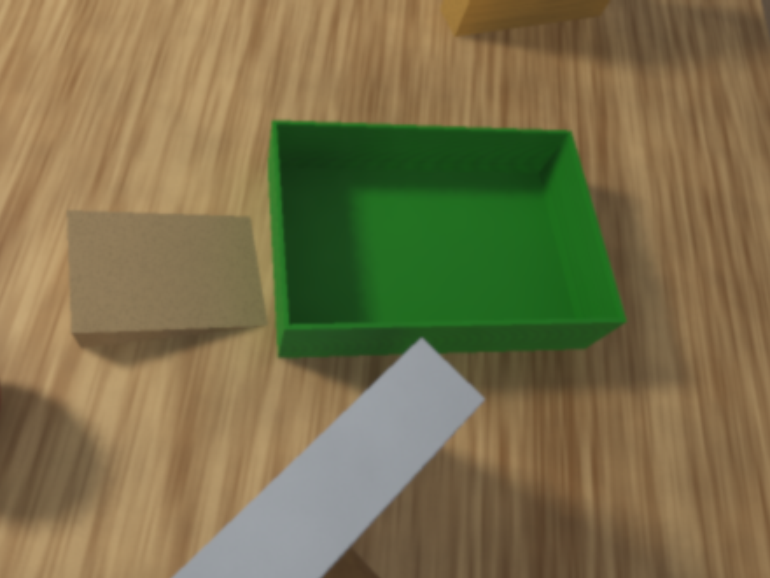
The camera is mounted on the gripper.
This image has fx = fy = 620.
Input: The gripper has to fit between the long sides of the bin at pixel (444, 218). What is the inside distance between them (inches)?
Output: 4.7
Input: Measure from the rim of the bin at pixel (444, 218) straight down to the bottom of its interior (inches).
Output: 1.5
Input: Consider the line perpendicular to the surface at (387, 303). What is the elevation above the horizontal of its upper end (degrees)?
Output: 90
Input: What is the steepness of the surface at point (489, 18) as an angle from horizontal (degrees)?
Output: 90
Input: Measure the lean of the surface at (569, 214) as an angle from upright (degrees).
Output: 0
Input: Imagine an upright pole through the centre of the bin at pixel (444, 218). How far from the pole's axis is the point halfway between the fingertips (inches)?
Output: 7.8
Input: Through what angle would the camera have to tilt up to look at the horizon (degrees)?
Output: 61
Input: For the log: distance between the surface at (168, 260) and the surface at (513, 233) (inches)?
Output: 8.1
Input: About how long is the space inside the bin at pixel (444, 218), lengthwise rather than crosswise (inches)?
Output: 6.8
